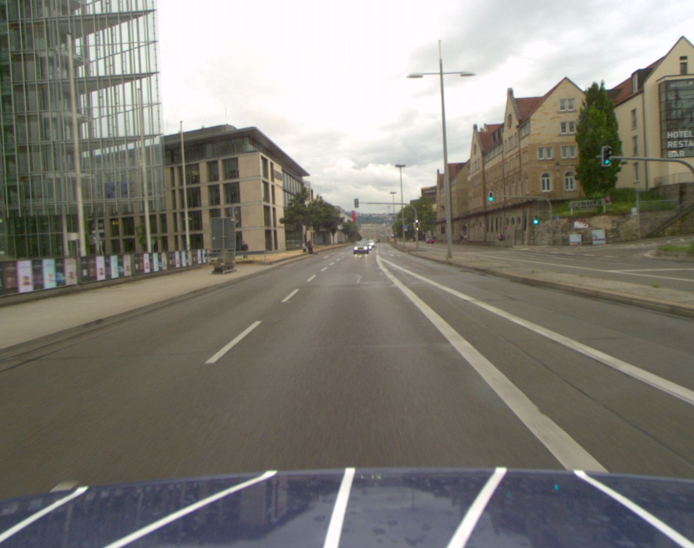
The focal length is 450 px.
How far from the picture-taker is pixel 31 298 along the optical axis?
12.4m

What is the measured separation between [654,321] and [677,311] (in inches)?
16.9

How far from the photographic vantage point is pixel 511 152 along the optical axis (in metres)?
61.7

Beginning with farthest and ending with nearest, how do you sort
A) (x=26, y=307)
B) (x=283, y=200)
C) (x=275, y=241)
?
(x=283, y=200) → (x=275, y=241) → (x=26, y=307)

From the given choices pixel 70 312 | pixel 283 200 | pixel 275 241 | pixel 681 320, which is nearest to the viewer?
pixel 681 320

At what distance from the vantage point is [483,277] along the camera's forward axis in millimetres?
17664

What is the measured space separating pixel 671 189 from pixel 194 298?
4849 cm

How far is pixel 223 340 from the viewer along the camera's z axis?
314 inches

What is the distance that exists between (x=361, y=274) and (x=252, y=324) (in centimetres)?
1225

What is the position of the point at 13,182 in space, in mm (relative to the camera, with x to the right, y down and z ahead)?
(-40452, -11243, 54015)

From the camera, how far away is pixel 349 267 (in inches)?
1037

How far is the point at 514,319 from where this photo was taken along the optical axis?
873 centimetres

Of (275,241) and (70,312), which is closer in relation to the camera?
(70,312)

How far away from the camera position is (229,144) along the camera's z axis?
68883 mm

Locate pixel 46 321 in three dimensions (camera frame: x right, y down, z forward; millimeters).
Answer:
(-6387, 986, 9639)

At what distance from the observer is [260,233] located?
214ft

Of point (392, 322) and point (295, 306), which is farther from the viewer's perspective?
point (295, 306)

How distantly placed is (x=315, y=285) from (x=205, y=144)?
62.6 m

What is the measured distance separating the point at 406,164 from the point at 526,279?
52022 millimetres

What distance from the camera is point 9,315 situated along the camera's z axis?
1060 centimetres

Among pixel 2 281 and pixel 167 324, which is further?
pixel 2 281

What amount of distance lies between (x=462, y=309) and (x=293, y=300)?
4961mm

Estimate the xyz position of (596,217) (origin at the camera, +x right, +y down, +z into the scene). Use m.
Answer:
(24.48, -5.58, 43.24)
